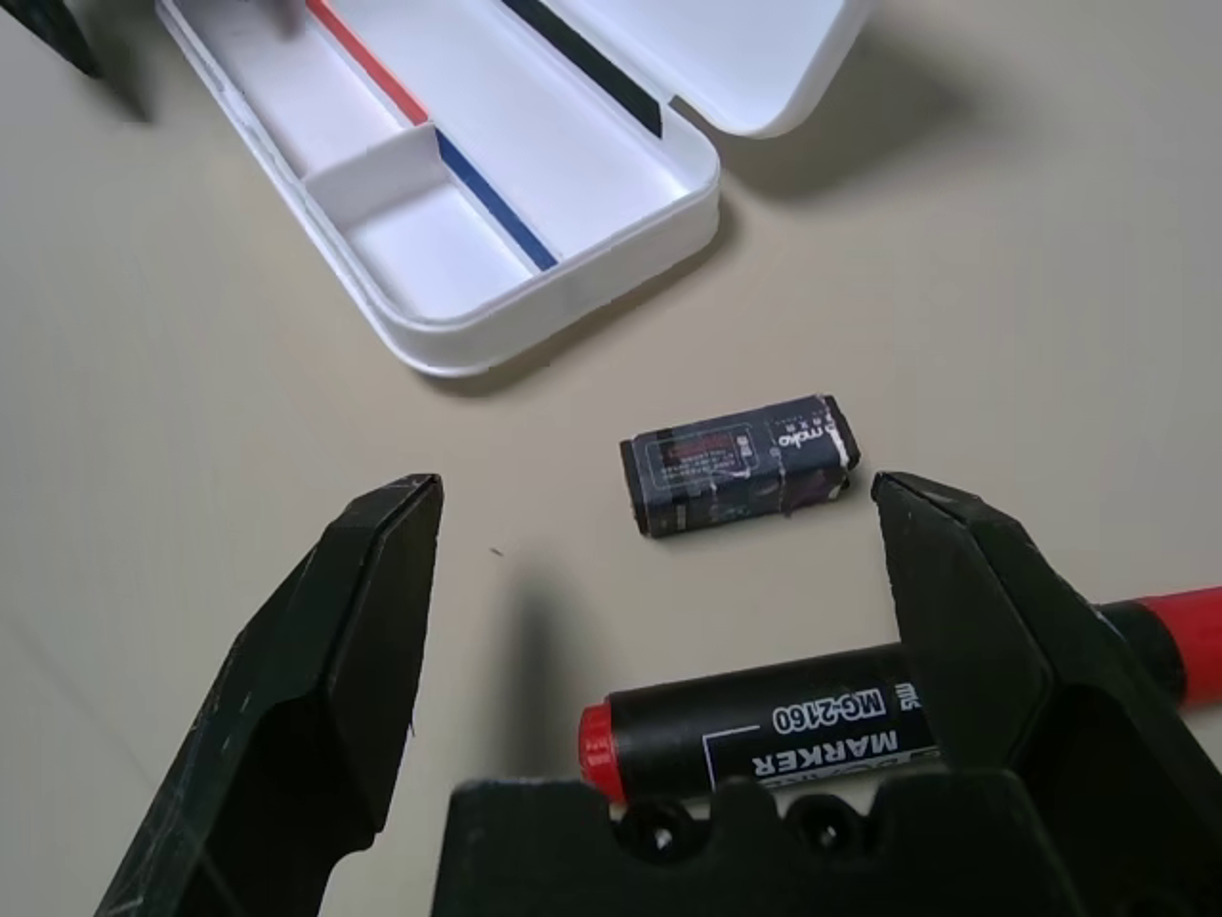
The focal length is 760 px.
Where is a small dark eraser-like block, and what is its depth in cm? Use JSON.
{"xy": [739, 461], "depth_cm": 13.7}
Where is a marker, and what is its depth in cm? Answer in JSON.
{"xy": [802, 723], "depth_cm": 11.4}
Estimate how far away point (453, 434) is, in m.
0.16
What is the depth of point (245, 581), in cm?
15.1
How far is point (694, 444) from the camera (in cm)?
14.0
